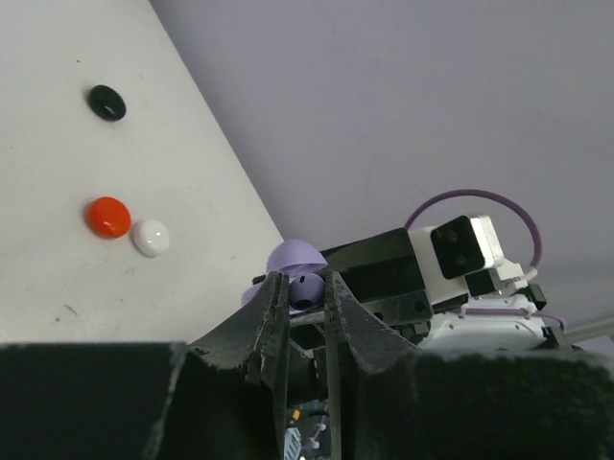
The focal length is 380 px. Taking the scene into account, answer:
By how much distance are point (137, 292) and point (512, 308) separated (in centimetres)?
45.5

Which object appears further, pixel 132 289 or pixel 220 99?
pixel 220 99

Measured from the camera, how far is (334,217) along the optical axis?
0.822 meters

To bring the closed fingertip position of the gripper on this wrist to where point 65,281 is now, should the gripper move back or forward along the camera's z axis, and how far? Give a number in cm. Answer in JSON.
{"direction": "forward", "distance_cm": 21.6}

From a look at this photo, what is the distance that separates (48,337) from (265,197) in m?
0.556

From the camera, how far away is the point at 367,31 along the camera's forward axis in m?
0.690

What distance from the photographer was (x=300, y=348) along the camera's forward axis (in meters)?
0.273

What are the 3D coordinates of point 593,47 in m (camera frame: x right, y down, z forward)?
(0.470, -0.307, 0.612)

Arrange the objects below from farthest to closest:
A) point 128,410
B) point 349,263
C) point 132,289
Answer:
point 132,289 > point 349,263 > point 128,410

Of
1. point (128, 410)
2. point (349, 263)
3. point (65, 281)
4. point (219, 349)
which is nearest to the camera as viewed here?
point (128, 410)

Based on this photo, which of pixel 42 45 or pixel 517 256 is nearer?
pixel 42 45

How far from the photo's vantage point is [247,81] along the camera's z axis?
0.771 m

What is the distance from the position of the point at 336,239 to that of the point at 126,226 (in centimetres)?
48.7

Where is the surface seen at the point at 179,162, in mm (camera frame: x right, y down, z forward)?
(-206, -115, 606)

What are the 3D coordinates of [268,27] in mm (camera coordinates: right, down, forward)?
(-77, -404, 729)

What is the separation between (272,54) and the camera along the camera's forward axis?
74.3 cm

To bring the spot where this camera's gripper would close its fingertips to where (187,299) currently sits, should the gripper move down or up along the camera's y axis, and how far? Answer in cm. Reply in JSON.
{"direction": "down", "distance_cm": 6.9}

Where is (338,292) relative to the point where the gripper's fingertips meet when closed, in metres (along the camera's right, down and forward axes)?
(0.009, 0.000, -0.035)

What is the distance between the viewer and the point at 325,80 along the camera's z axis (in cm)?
73.5

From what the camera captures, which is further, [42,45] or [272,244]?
[272,244]

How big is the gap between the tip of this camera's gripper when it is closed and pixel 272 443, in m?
0.076

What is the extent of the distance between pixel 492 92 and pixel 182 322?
2.115ft

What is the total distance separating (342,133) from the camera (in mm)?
761

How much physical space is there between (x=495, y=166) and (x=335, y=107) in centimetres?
32.9

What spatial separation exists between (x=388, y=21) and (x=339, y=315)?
0.722m

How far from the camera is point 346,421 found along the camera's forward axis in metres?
0.061

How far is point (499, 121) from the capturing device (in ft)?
2.247
